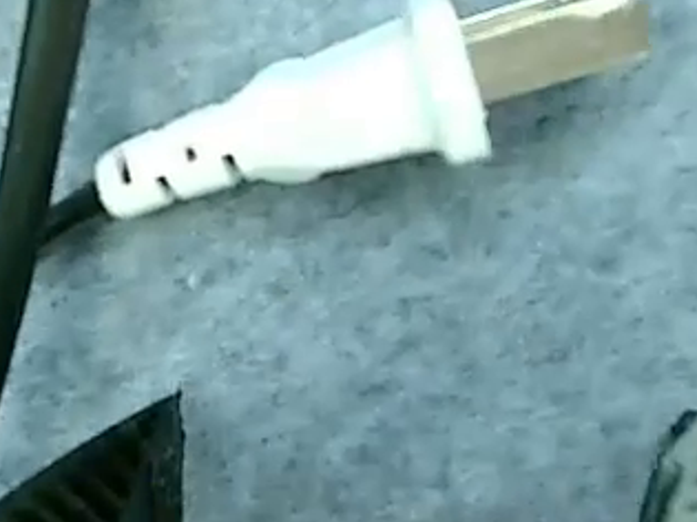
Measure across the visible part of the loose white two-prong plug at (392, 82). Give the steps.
Actual span ≈ 4.4 cm
Endpoints: (175, 118), (649, 41)
Apparent span = √((649 − 175)² + (118 − 41)²) = 480 px
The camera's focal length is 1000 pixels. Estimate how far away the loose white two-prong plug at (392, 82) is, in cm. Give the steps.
Distance from the camera = focal length × actual span / apparent span = 1000 × 4.4 / 480 = 9.2 cm
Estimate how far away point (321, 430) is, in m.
0.131
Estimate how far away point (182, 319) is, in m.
0.122
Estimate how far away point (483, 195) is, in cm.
11.5
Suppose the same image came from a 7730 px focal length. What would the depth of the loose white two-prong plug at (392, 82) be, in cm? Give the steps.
Distance from the camera = focal length × actual span / apparent span = 7730 × 4.4 / 480 = 70.9 cm
